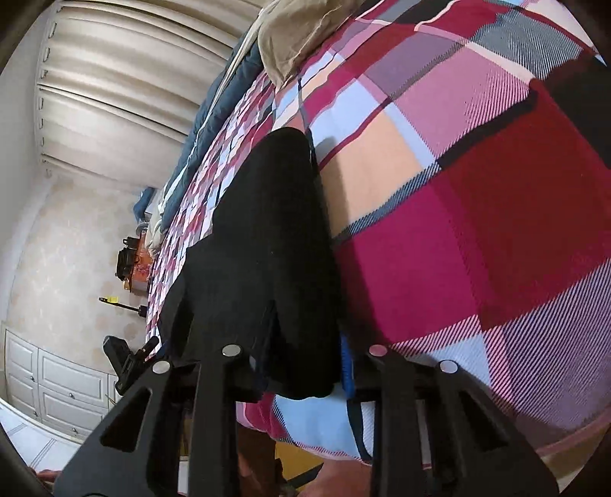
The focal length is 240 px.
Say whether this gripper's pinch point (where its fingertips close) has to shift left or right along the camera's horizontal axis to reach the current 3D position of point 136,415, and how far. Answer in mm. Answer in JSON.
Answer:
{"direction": "left", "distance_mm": 52}

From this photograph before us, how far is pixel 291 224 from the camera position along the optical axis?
0.115m

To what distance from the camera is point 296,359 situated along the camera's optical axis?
0.092 metres

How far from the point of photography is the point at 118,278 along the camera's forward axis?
1.889 metres

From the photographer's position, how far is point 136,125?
1316 mm

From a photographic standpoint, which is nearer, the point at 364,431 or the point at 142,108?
the point at 364,431

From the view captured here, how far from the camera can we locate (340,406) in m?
0.092

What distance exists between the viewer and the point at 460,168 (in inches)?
2.78

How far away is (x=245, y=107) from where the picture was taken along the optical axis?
0.593 metres

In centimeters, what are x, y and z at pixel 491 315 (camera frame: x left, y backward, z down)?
(-5.8, -5.4, 2.1)

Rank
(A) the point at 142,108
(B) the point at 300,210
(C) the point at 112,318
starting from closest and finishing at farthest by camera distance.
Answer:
(B) the point at 300,210
(A) the point at 142,108
(C) the point at 112,318

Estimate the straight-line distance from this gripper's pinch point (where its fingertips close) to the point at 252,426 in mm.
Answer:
129

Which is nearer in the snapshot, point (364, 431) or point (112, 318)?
point (364, 431)

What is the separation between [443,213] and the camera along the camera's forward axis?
0.076 meters

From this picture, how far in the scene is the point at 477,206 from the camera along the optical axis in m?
0.064

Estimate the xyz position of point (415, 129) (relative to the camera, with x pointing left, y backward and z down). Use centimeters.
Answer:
(-5.1, -9.2, -5.5)

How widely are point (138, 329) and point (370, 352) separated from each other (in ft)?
8.545

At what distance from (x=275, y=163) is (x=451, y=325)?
0.390 ft

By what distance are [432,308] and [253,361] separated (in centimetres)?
6.6

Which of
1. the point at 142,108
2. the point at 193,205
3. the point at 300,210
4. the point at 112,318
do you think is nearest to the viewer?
the point at 300,210

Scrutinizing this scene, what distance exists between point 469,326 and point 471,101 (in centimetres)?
9.0

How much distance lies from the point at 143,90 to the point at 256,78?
1.252 metres

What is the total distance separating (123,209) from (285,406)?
2930 millimetres

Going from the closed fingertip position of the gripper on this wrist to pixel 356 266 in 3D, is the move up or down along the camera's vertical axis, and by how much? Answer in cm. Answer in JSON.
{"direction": "up", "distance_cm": 2.8}

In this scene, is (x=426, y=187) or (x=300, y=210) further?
(x=300, y=210)

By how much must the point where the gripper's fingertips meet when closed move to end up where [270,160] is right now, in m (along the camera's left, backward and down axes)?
(0.021, -0.002, -0.088)

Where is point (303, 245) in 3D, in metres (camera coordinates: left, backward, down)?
(0.001, -0.111, -0.001)
